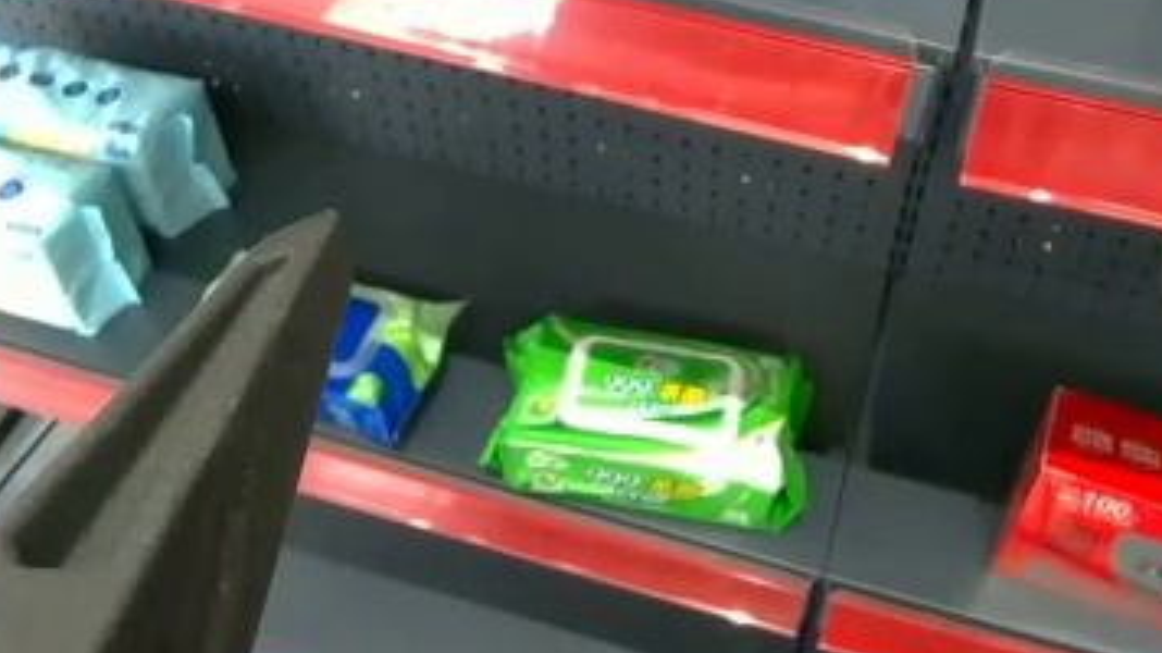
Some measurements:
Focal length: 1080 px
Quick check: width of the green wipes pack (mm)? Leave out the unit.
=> 110
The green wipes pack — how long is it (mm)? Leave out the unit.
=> 176
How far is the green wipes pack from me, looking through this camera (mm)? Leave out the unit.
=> 654
